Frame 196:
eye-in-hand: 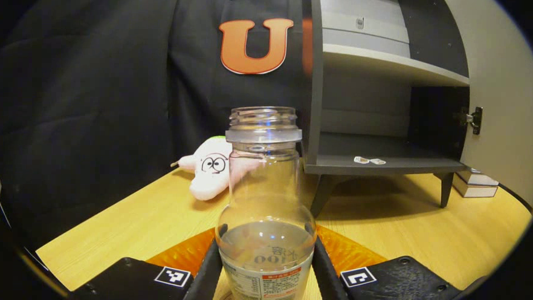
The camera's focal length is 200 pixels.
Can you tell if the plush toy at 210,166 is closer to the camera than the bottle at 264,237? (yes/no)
No

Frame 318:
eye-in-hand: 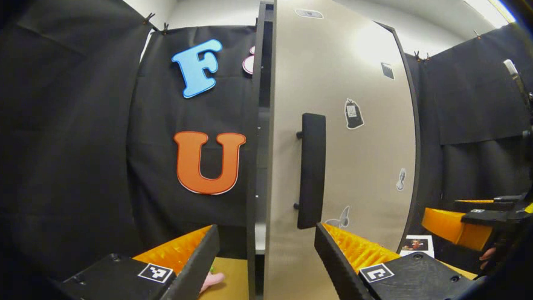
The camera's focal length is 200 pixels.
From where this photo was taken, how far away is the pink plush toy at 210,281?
Approximately 19 inches

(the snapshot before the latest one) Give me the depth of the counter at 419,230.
Approximately 10 inches

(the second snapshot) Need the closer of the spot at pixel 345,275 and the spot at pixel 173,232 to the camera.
The spot at pixel 345,275

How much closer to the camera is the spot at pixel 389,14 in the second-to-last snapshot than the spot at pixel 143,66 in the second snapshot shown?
16 inches

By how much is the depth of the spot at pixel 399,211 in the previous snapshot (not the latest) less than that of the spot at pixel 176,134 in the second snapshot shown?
19 inches

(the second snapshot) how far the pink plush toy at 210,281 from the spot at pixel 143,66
Approximately 46 inches

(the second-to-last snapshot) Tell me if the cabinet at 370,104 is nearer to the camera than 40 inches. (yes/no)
Yes

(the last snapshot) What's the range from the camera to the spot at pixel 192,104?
Approximately 33 inches

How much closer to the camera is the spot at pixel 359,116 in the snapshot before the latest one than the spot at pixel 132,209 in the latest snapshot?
10 inches

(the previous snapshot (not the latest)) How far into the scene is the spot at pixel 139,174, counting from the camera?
Approximately 28 inches

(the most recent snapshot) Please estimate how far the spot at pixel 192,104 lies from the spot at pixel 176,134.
Approximately 7 inches

